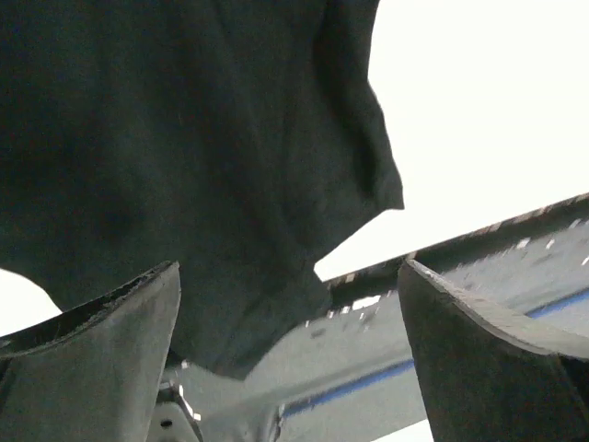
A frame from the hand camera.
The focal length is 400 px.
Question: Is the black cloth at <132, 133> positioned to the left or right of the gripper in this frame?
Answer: left

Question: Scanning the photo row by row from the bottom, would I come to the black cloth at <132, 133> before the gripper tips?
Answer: no

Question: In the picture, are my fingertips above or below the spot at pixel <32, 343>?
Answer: above

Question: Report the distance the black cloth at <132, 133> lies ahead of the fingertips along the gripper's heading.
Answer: approximately 4.0 centimetres

